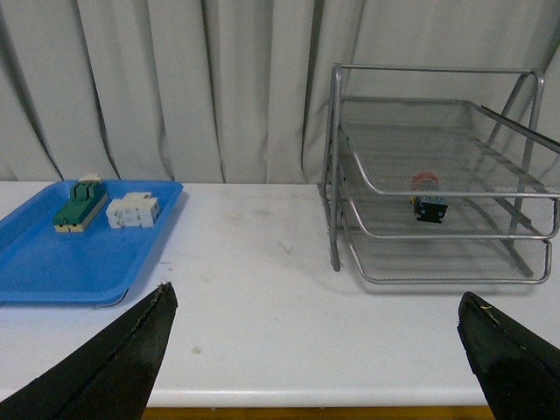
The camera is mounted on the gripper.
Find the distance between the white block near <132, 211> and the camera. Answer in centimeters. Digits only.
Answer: 58.5
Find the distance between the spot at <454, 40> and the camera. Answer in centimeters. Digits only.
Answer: 58.3
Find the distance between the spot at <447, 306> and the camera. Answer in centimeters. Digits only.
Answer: 45.0
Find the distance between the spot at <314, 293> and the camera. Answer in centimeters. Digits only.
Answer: 46.6
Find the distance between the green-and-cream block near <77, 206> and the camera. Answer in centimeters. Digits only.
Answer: 60.6
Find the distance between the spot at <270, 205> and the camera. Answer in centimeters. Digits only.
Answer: 68.3
